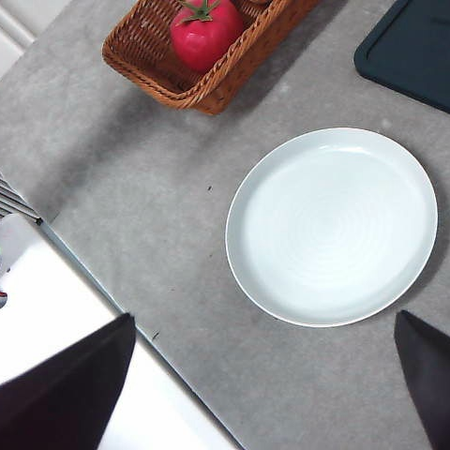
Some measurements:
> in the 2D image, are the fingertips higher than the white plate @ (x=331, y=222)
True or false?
False.
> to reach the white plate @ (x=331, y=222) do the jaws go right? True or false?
True
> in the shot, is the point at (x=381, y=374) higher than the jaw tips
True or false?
False.
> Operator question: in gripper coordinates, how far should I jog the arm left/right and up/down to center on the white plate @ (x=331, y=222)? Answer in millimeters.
Move the gripper 59 mm to the right and 64 mm down.
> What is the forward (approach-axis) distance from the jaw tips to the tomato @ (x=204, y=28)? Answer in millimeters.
Approximately 379 mm.
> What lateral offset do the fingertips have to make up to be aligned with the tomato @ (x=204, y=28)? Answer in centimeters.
Something like 6.2 cm to the left.
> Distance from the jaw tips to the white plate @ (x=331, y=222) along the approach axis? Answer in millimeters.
248 mm forward.
